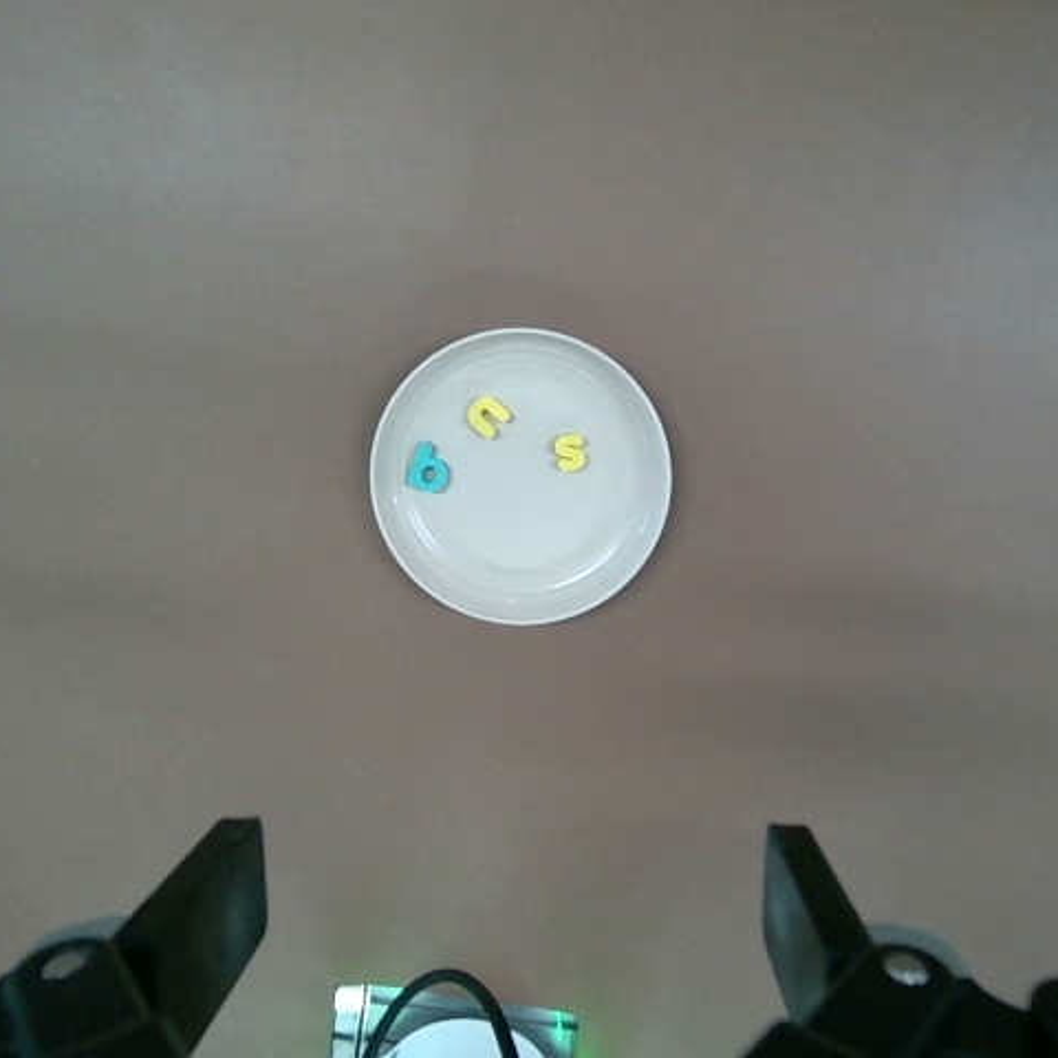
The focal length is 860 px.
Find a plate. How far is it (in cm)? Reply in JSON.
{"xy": [521, 452], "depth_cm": 58.0}
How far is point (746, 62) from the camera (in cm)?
52.8
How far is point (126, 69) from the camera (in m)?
0.53
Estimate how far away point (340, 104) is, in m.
0.53
